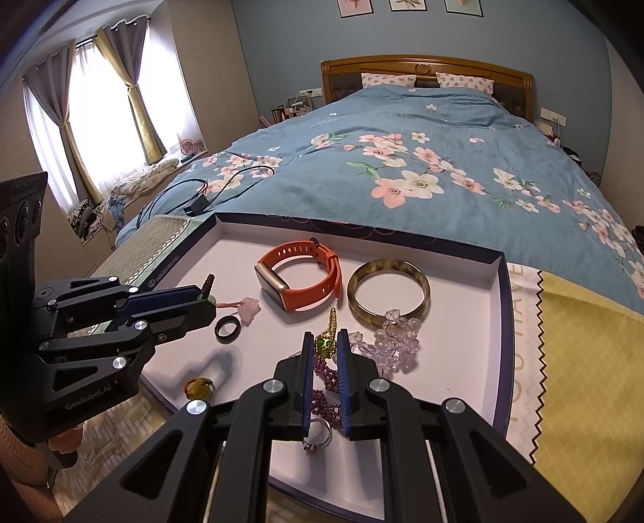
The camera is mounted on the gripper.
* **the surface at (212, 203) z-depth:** 61.8 cm
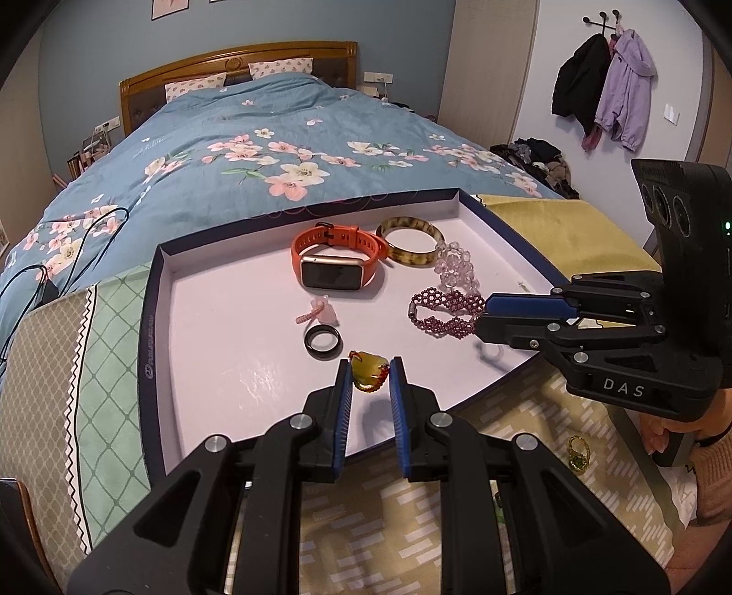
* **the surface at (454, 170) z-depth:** 62.6 cm
